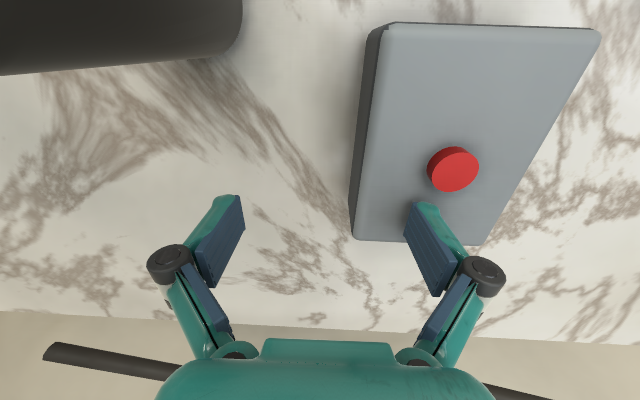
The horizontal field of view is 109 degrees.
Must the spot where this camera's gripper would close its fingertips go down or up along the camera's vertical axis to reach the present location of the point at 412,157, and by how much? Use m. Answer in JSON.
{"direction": "up", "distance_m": 0.031}

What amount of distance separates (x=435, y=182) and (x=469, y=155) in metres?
0.019

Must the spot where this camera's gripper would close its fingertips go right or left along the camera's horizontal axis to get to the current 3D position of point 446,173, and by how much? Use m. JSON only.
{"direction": "right", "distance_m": 0.060}

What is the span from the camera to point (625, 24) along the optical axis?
0.125 meters

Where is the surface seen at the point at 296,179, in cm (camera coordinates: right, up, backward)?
(-1.9, 1.7, -18.7)

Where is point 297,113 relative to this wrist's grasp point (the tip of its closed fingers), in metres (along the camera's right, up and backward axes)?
(-0.018, 0.068, -0.022)

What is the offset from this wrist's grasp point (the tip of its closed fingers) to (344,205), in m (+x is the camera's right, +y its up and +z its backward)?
(0.018, 0.004, -0.063)

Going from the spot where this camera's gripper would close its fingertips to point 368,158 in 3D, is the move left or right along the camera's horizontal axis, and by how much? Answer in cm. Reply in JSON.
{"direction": "right", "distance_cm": 2.3}

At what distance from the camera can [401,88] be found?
4.02 inches

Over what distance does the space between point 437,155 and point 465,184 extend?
2.1 cm

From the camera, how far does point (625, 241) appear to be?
0.686 feet

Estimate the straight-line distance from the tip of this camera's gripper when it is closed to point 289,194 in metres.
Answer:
0.067

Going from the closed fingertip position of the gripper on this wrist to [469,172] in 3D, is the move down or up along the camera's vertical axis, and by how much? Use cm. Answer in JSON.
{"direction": "up", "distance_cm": 2.2}

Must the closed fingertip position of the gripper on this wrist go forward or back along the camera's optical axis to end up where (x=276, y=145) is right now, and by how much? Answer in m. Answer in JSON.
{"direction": "forward", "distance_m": 0.035}

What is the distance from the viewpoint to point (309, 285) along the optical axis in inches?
10.33

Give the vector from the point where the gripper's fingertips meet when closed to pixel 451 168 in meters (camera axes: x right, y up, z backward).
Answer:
(0.062, 0.024, 0.023)

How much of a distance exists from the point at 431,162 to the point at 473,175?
0.021 metres

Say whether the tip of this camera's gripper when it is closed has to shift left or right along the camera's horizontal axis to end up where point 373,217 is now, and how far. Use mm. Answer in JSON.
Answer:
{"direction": "right", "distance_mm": 30}

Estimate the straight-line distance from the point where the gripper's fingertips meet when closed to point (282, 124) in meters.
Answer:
0.074

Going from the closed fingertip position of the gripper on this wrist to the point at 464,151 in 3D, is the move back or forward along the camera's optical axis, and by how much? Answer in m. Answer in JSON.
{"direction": "back", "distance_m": 0.026}
